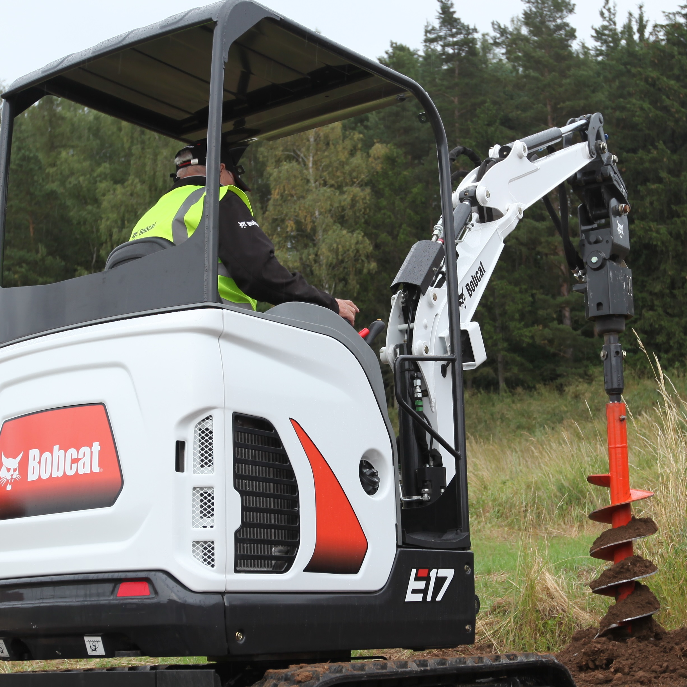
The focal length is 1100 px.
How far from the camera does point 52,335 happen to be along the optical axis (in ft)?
12.4

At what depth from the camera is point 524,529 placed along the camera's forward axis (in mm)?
10385

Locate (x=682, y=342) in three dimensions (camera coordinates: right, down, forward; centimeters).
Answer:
(922, -2, 3060)

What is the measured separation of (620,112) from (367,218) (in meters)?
8.51

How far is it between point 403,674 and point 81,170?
35.9 m

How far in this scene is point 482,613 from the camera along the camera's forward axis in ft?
22.8

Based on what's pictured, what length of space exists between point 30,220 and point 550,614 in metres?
24.1

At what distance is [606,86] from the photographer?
3643 centimetres

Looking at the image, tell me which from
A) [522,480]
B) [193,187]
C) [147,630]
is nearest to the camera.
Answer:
[147,630]

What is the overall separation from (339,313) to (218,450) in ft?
3.07

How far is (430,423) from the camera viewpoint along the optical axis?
450 cm

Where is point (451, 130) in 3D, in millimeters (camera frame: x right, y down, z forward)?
(3506, -6975, 36777)

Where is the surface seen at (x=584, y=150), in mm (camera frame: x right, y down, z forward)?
(1340, -1072, 6291)

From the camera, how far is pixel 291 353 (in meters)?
3.68

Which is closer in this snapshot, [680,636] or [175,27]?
[175,27]

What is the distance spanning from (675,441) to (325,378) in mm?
4736

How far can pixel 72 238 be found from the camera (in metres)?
31.0

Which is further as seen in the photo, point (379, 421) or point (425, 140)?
point (425, 140)

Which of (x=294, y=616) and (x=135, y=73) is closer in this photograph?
(x=294, y=616)

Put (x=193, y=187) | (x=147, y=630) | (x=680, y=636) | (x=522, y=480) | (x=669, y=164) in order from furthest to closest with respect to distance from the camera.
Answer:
(x=669, y=164), (x=522, y=480), (x=680, y=636), (x=193, y=187), (x=147, y=630)

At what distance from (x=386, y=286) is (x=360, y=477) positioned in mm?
28352

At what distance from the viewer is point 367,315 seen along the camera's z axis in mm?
32431

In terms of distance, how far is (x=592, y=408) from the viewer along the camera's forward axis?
1116 inches
